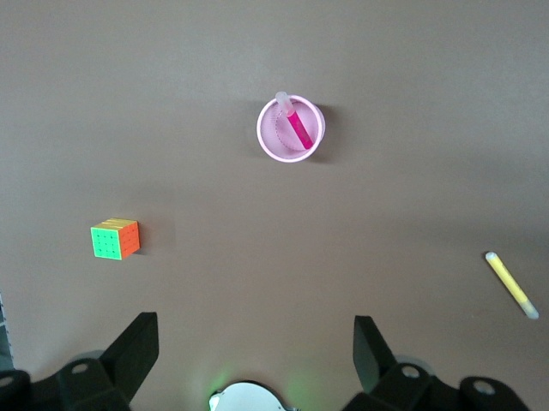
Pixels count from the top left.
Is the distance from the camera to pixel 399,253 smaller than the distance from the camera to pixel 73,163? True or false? True
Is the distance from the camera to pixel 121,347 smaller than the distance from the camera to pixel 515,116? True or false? True
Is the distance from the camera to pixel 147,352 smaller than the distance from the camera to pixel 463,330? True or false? True
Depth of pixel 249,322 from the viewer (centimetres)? Approximately 66.9 cm
